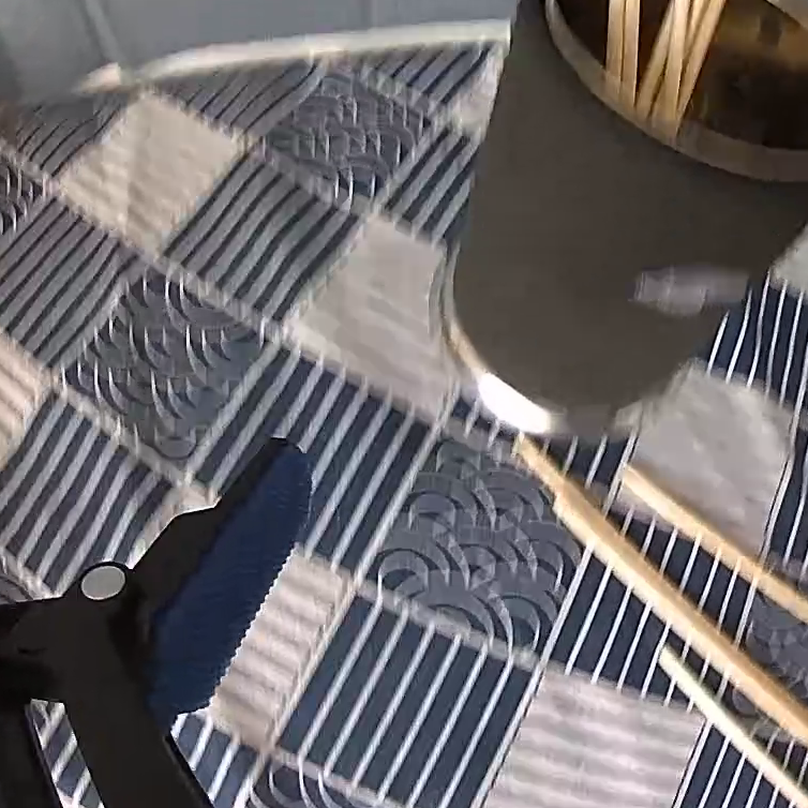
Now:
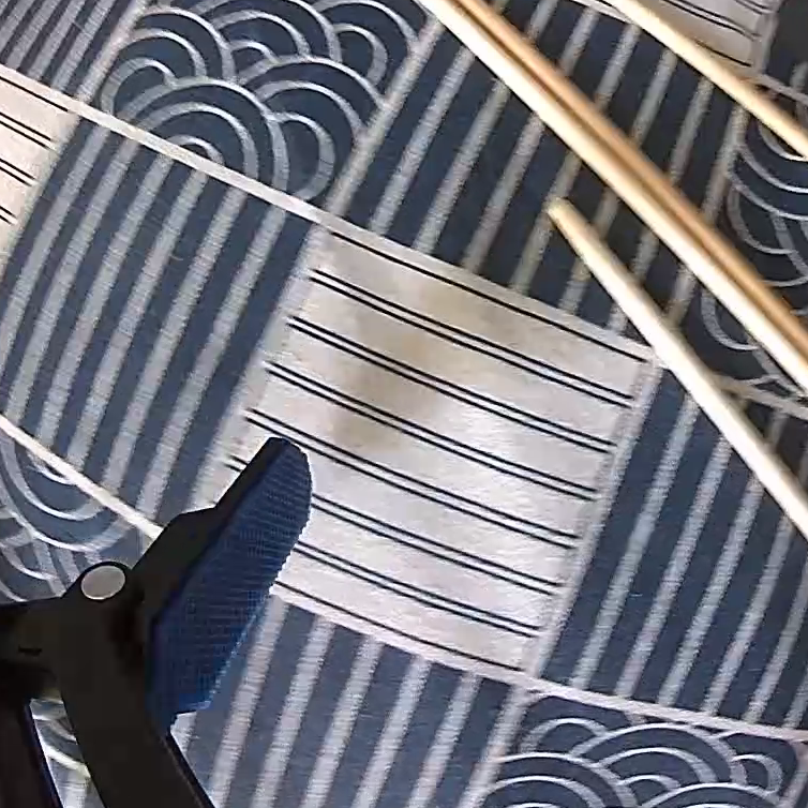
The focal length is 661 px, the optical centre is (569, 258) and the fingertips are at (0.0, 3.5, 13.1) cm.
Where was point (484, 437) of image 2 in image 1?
[625, 770]
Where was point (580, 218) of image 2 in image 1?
[672, 656]
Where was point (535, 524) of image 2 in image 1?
[650, 806]
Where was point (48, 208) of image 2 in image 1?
[340, 651]
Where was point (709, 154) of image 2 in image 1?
[736, 614]
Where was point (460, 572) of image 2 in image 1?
out of view
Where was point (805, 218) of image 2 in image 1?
[785, 641]
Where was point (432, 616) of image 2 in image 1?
out of view
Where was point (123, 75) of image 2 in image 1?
[385, 570]
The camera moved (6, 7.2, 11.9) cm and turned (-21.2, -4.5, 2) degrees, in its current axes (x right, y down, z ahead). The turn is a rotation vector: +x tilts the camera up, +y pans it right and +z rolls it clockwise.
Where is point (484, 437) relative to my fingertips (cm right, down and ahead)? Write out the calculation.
Match in image 1: (625, 770)
Lens distortion: too large to triangulate
Estimated depth: about 12.4 cm
Right of the camera = (x - centre x) * depth / focal length = (484 - 569) * 12.4 / 661 = -1.6 cm
Down from the camera = (y - centre y) * depth / focal length = (437 - 258) * 12.4 / 661 = 3.4 cm
From the fingertips = (right, down, depth) - fingertips = (-1.6, 3.4, 12.4) - (0.0, 3.5, 13.1) = (-1.6, -0.1, -0.7) cm
Between the fingers? yes
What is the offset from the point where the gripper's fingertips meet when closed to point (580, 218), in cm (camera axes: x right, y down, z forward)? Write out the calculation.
Match in image 1: (672, 656)
Lens distortion: too large to triangulate
Estimated depth: about 13.6 cm
Right of the camera = (x - centre x) * depth / focal length = (580 - 569) * 13.6 / 661 = 0.2 cm
Down from the camera = (y - centre y) * depth / focal length = (218 - 258) * 13.6 / 661 = -0.8 cm
From the fingertips = (right, down, depth) - fingertips = (0.2, -0.8, 13.6) - (0.0, 3.5, 13.1) = (0.2, -4.3, 0.5) cm
Between the fingers? no
